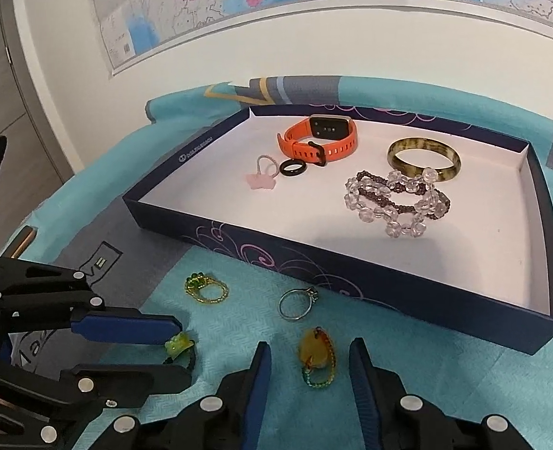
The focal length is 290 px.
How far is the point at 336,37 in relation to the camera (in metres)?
0.302

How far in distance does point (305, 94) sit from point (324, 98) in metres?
0.026

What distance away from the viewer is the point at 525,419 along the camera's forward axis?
2.62 inches

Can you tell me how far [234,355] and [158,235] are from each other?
131 mm

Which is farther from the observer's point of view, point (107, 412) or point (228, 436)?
point (107, 412)

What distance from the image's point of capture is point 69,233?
0.909 ft

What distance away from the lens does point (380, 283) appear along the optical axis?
11.7cm

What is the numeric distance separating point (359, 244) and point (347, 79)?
24.6 centimetres

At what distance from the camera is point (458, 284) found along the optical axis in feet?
0.419

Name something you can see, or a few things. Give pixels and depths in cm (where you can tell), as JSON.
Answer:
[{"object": "amber beaded ring", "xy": [318, 356]}, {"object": "shallow navy cardboard tray", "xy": [400, 284], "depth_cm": 11.1}]

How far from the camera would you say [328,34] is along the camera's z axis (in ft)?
0.999

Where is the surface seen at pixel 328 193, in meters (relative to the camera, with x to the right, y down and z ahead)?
(0.037, -0.023, 0.207)

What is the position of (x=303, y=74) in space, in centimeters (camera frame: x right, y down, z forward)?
(3.1, -20.8, 36.1)

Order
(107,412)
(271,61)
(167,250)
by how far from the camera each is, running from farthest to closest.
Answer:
(271,61)
(167,250)
(107,412)

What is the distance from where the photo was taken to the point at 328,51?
320mm

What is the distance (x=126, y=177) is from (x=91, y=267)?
6.28 inches

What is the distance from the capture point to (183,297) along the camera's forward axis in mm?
165

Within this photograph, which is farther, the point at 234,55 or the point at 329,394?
the point at 234,55
